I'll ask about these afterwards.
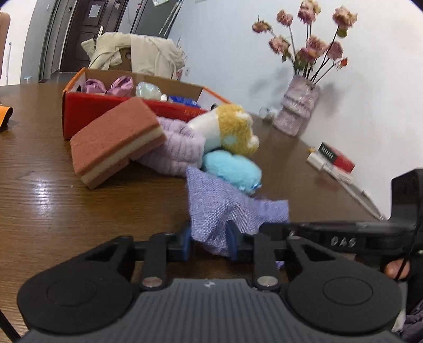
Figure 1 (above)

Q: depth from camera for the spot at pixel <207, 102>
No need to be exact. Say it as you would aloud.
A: forty-nine centimetres
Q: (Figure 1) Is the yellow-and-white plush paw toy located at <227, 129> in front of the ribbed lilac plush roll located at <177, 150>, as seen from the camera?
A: no
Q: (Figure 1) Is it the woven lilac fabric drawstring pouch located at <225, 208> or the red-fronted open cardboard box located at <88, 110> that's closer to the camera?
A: the woven lilac fabric drawstring pouch
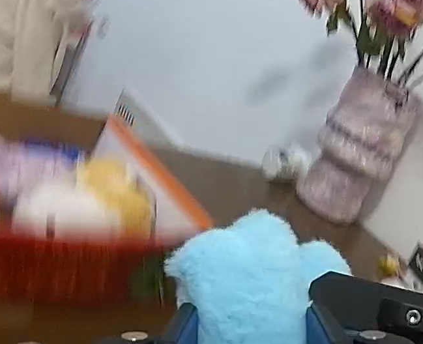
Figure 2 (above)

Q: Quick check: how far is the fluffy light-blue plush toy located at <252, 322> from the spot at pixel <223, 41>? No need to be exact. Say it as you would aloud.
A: one hundred fourteen centimetres
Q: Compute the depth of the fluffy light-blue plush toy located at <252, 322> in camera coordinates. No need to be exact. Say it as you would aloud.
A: fourteen centimetres
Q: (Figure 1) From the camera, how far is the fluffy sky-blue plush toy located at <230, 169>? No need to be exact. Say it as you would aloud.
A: twenty-five centimetres
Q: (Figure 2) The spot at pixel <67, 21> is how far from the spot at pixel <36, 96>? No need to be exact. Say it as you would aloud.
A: eighteen centimetres
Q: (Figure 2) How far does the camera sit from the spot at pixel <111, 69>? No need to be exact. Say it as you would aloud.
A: one hundred seventy-one centimetres
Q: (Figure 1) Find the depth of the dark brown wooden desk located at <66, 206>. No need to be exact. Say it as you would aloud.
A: fifteen centimetres
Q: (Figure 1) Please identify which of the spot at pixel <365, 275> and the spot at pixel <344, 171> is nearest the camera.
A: the spot at pixel <365, 275>
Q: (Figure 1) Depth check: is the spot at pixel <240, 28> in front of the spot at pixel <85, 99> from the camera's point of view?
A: no
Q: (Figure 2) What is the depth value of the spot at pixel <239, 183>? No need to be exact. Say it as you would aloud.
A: seventy-three centimetres
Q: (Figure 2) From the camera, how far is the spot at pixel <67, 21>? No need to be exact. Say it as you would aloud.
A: one hundred three centimetres
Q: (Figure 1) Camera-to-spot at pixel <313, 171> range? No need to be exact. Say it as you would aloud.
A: forty-eight centimetres
